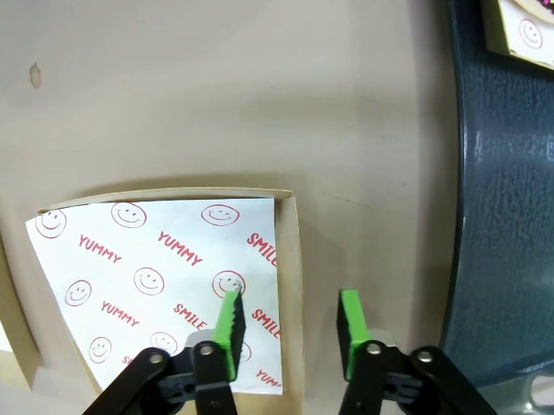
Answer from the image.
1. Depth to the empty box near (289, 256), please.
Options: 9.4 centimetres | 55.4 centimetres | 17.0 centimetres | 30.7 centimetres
17.0 centimetres
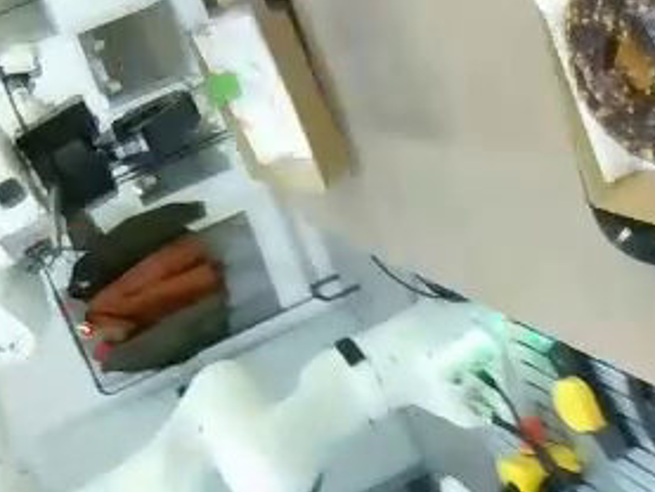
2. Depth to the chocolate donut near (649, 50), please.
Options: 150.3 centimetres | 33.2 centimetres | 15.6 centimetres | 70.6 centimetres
33.2 centimetres
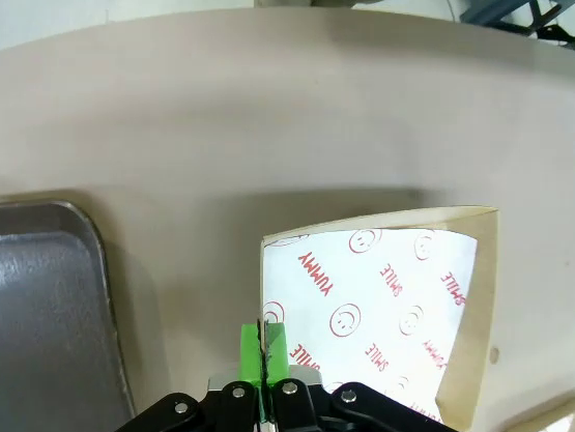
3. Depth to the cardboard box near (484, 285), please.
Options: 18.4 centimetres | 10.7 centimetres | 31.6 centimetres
18.4 centimetres
